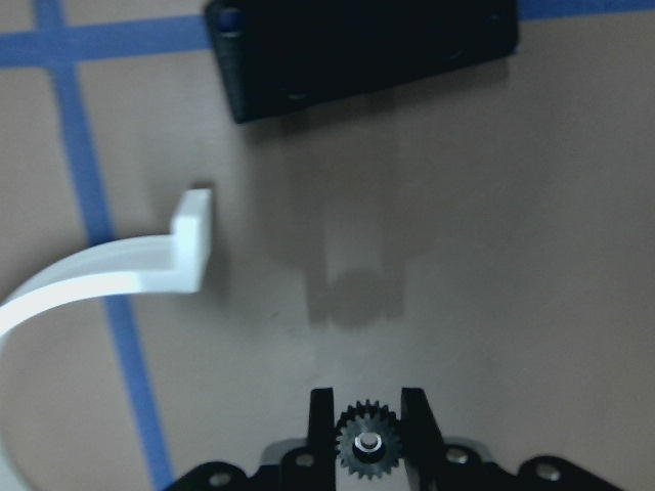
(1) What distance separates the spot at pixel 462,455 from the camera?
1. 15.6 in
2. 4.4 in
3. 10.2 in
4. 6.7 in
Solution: 2.
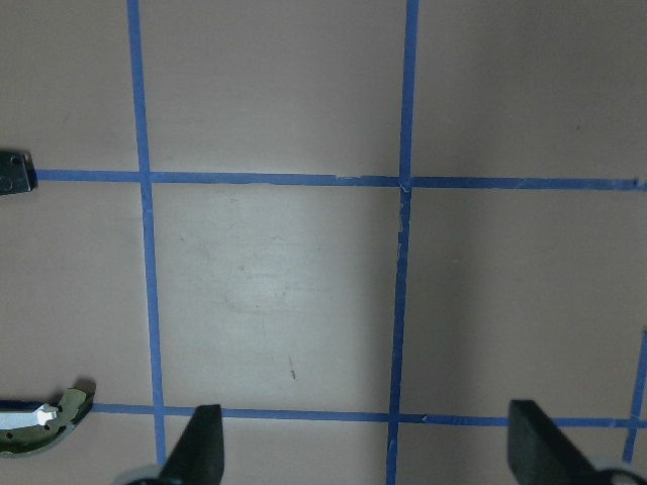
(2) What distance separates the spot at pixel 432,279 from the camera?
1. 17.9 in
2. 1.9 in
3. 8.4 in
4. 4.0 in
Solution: 1.
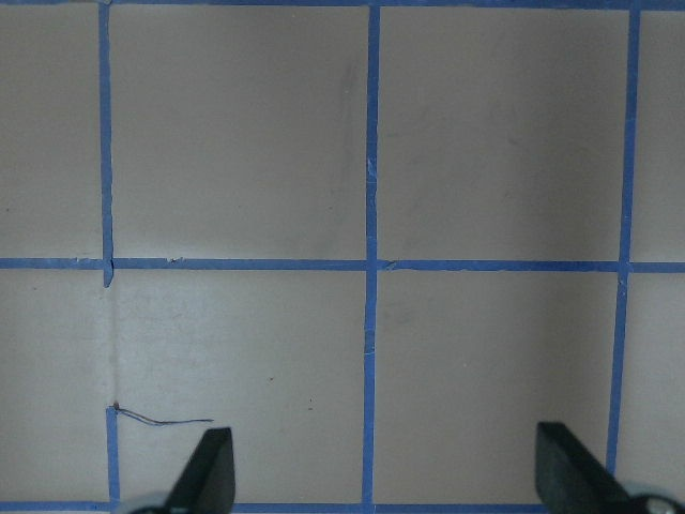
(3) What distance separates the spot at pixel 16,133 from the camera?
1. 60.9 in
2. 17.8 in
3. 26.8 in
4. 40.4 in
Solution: 2.
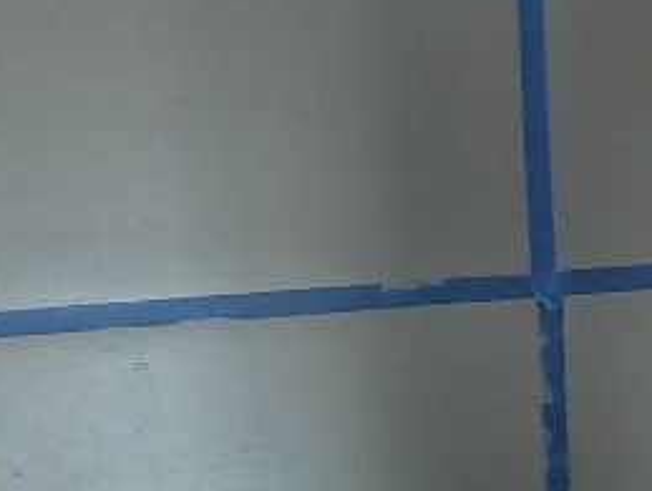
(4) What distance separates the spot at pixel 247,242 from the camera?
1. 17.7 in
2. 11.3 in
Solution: 1.
